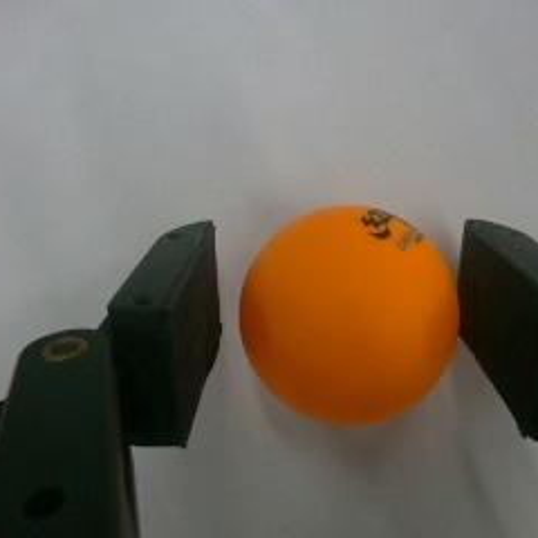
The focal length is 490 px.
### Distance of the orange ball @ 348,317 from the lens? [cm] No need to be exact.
8 cm.

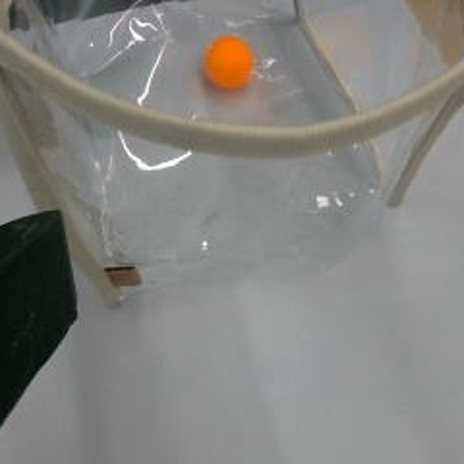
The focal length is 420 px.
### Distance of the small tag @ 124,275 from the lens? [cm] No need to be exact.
25 cm.

